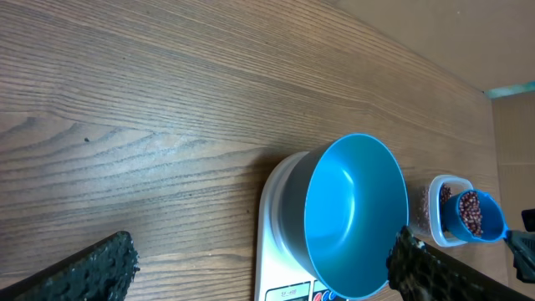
**What's the along-axis gap between the gripper tips and the scale near 285,283? No need to be exact.**
14 cm in the pointing direction.

**need to line the fingers up with the scale near 285,283, which way, left or right?**
Going by the photo, right.

**Using the camera on the wrist, should the hand be nudged up or down to point right at the scale near 285,283?**
In the picture, down.

